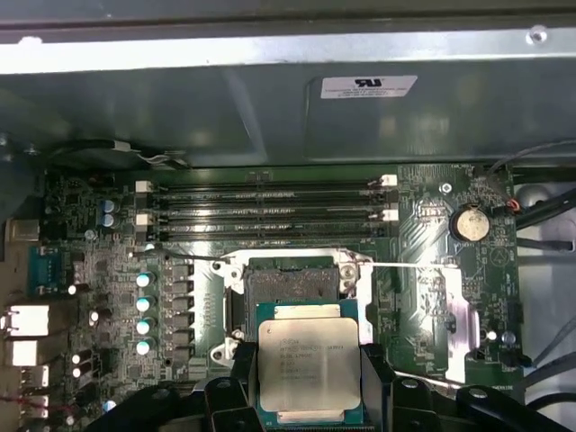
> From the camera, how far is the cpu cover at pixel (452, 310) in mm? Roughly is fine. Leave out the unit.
178
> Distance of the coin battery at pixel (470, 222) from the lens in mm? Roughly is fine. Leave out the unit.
218
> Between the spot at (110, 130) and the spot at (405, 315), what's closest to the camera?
spot at (110, 130)
